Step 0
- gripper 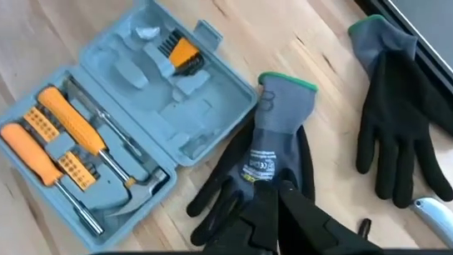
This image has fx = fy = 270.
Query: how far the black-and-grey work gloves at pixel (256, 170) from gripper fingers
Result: 194 millimetres
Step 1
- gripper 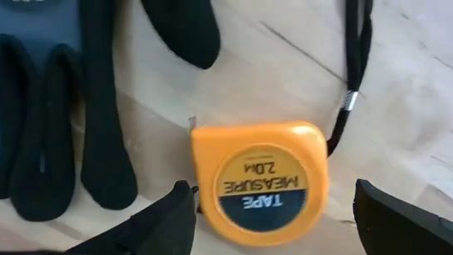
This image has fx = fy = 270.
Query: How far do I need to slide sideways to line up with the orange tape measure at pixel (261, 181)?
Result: left 7 millimetres
